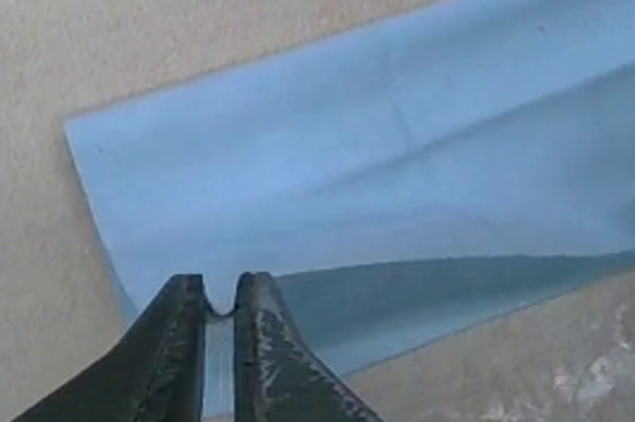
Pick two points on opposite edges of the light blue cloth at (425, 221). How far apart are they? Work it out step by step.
Actual size ≈ 6.7 cm
Endpoints: (363, 27), (460, 329)
Size in pixels = √((460 − 363)² + (329 − 27)²) = 317 px
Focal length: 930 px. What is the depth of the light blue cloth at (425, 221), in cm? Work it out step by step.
Depth = focal length × actual size / size in pixels = 930 × 6.7 / 317 = 19.7 cm
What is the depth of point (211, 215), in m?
0.190
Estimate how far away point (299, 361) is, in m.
0.108
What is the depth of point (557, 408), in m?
0.196
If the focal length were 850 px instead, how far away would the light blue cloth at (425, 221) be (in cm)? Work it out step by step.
Depth = focal length × actual size / size in pixels = 850 × 6.7 / 317 = 18.0 cm
